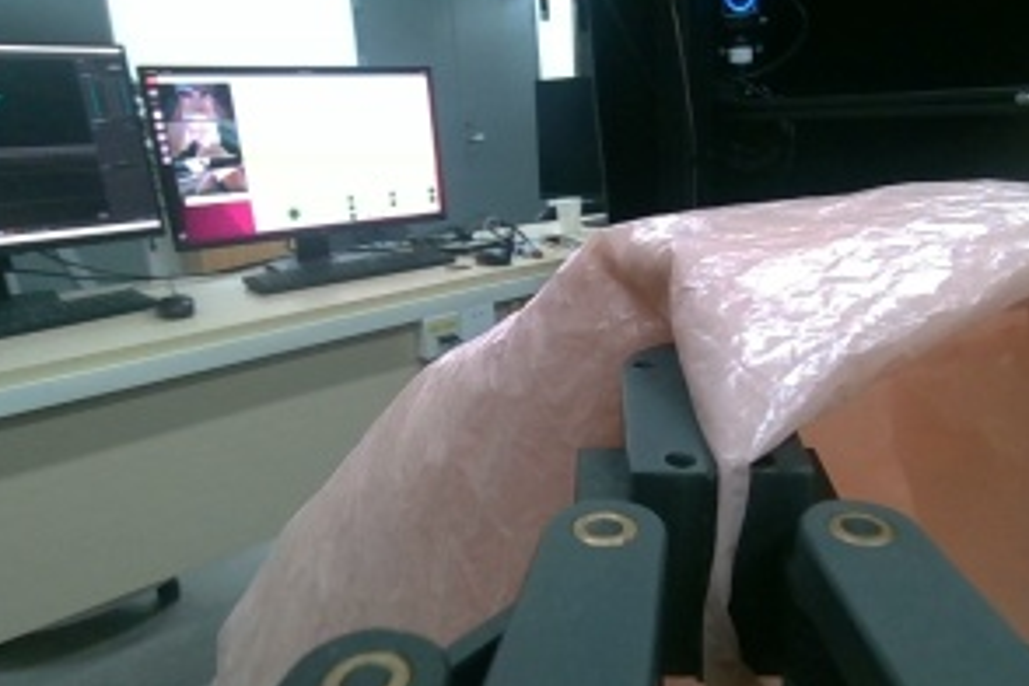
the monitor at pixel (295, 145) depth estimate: 160.3 cm
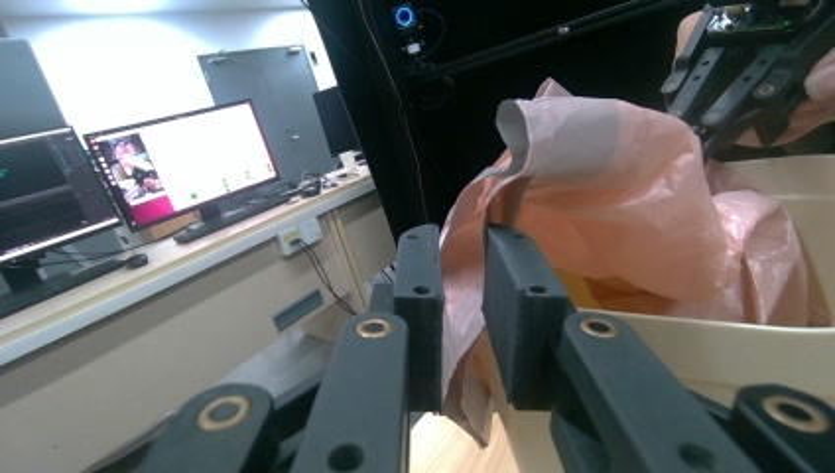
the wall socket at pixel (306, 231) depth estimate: 155.7 cm
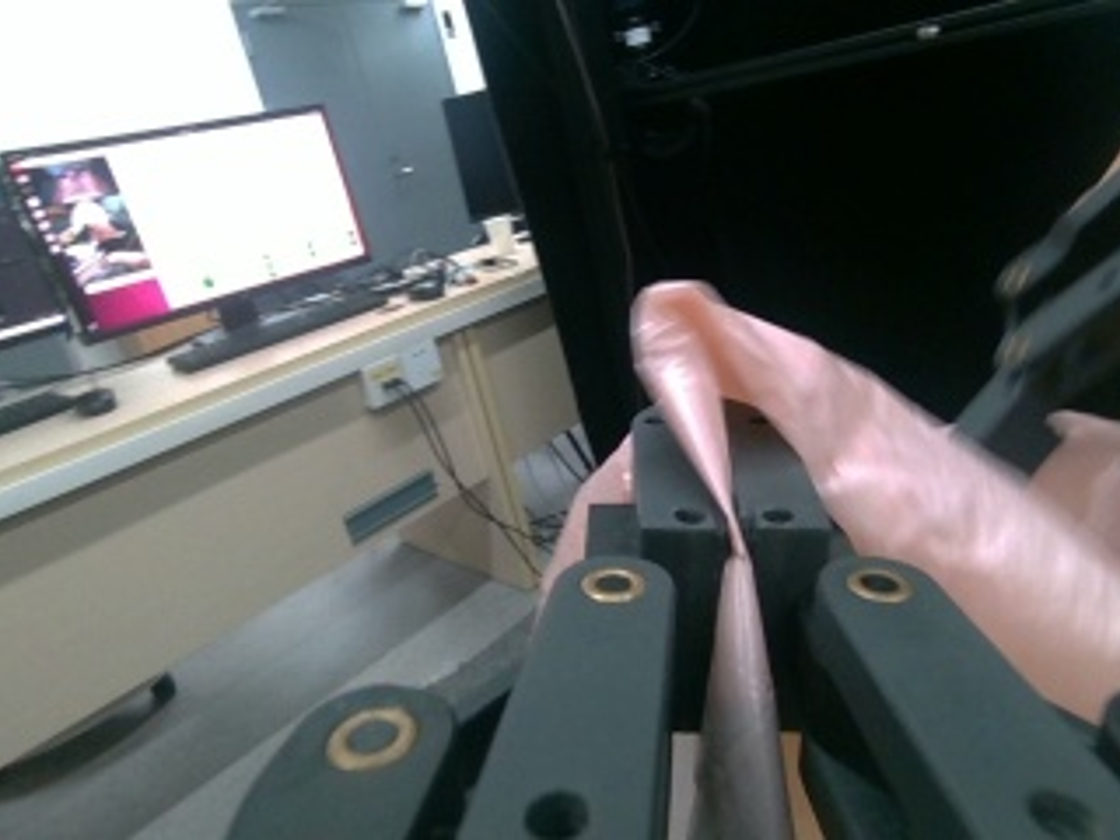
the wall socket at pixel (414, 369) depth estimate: 150.5 cm
